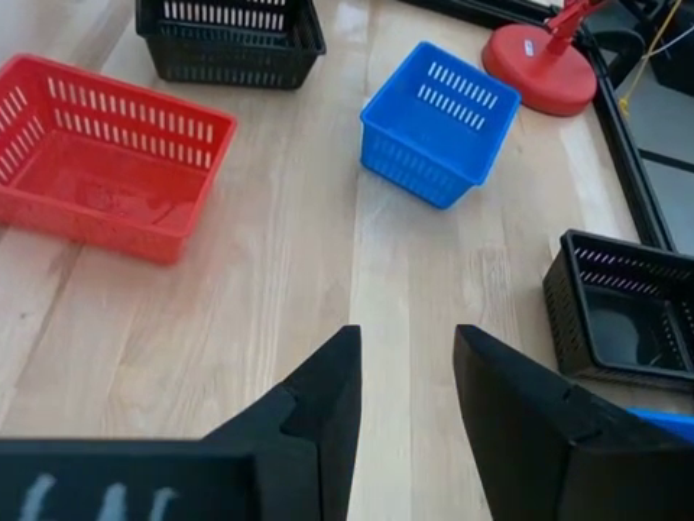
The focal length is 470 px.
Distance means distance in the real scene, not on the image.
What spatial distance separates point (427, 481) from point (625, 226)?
346 millimetres

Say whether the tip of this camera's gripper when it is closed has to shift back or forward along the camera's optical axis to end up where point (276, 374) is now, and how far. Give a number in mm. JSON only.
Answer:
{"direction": "forward", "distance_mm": 195}

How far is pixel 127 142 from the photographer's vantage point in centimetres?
36.0

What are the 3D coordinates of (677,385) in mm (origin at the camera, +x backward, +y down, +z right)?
(-342, 95, 251)

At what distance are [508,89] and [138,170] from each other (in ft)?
1.12

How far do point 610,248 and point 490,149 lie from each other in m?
0.13

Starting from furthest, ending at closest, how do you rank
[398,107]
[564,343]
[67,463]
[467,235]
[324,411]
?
1. [398,107]
2. [467,235]
3. [564,343]
4. [324,411]
5. [67,463]

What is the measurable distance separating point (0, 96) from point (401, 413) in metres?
0.34

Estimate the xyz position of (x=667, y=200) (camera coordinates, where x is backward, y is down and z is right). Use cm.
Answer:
(-206.2, -27.3, 145.7)

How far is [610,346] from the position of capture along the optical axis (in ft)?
1.22

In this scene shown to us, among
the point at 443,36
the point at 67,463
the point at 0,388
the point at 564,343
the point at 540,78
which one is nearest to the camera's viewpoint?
the point at 67,463

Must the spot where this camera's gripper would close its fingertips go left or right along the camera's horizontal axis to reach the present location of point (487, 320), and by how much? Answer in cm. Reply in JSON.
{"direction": "right", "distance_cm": 9.8}

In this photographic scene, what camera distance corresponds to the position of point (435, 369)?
33.2cm

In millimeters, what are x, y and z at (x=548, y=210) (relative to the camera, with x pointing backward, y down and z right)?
(-455, -49, 200)

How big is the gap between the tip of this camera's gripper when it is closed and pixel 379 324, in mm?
235

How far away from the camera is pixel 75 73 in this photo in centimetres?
32.6

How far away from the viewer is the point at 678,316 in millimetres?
391

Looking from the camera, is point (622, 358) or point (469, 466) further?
point (622, 358)

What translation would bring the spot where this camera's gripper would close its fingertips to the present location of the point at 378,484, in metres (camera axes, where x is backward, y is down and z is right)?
(-0.173, 0.116, 0.005)

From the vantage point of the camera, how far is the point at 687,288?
0.39 metres

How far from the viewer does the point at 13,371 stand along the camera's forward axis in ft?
0.88

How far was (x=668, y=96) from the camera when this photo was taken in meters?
2.62

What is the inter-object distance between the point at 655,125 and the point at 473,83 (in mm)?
2502

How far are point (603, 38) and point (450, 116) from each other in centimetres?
30.3

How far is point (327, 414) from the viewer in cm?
6.4

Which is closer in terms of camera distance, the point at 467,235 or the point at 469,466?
the point at 469,466

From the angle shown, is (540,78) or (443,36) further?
(443,36)
